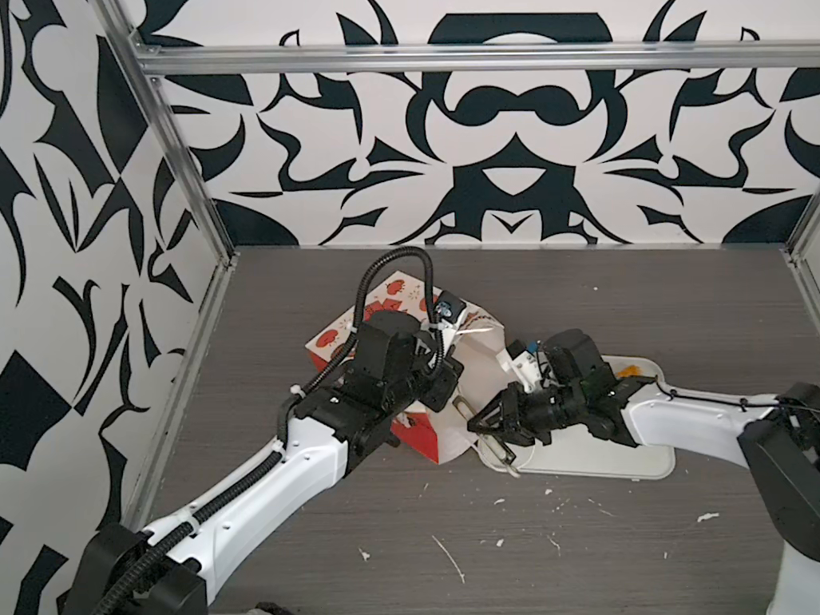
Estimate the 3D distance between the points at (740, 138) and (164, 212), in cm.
103.5
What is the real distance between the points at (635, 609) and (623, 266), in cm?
67.9
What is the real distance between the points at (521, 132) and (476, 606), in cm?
76.7
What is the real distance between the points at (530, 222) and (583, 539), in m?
0.62
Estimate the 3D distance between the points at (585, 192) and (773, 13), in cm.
41.8
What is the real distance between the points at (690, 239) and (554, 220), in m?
0.30
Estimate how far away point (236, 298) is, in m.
1.20
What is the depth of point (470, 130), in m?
1.08
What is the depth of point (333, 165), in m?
1.12
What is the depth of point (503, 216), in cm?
122.9
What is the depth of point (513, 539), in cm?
86.3
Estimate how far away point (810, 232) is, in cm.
121.6
